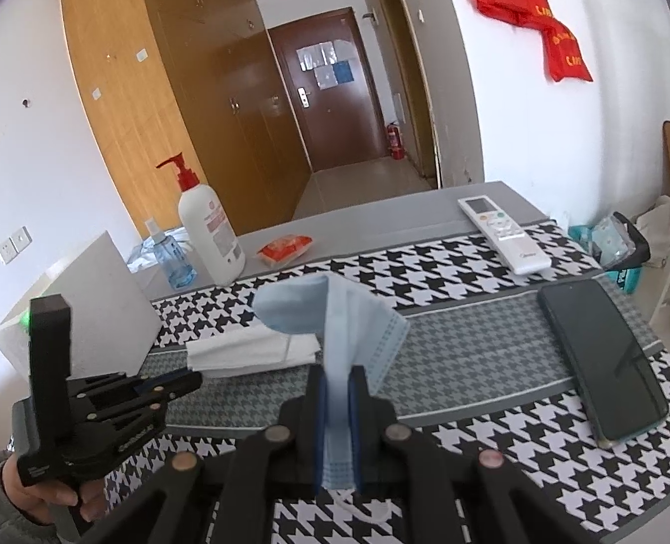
<question>Camera distance of the cloth near <251, 353>?</question>
<answer>0.25m</answer>
<question>Find the real distance, not the image one, between the cloth near <251, 353> and point <214, 331>.</question>
<answer>0.12m</answer>
<question>Compare the depth of point <214, 331> and the mask near <335, 316>. Which is farther?</question>
<answer>point <214, 331></answer>
<question>how far is point <276, 123> from the white remote near <504, 233> in real life</question>
<answer>2.84m</answer>
<question>I wonder if point <246, 53> is further away from the camera than the white remote near <504, 233>. True or false?</question>
<answer>true</answer>
<question>In the actual world, point <246, 53> is how far from the mask near <335, 316>?</question>
<answer>2.88m</answer>
